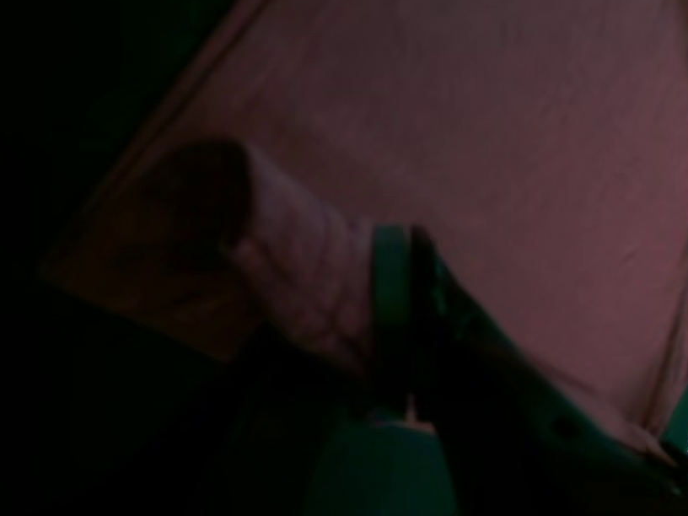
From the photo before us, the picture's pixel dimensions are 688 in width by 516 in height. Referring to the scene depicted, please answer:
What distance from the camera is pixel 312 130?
18.3 cm

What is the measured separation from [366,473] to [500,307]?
0.13 metres

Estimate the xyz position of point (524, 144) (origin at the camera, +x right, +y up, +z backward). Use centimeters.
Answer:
(10.7, 6.7, -26.5)

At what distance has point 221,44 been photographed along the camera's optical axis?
6.14 inches

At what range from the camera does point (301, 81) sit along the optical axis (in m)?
0.18

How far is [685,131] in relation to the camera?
0.40m

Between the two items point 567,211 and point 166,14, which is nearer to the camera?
point 166,14

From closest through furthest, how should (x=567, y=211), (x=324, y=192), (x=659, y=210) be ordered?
1. (x=324, y=192)
2. (x=567, y=211)
3. (x=659, y=210)

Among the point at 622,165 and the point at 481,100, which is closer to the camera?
the point at 481,100

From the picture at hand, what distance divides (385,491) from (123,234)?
0.20 m

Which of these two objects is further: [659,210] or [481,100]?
[659,210]

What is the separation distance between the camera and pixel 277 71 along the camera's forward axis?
0.17 m

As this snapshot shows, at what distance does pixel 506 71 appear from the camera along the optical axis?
244 mm

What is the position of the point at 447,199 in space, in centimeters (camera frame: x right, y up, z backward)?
(5.4, 3.0, -23.4)

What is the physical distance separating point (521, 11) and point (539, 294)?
17.4 centimetres

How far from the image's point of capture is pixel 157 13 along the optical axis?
14.4 centimetres

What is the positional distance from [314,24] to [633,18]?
265 mm

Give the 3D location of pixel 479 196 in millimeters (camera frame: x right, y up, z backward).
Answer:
(75, 34, -249)

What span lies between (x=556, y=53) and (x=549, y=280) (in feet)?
0.47

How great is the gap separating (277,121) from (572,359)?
30.5 centimetres

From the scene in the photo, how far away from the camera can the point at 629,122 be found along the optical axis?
0.33 meters

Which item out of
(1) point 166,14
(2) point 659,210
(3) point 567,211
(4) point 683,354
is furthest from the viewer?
(4) point 683,354

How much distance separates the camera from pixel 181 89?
0.497 feet
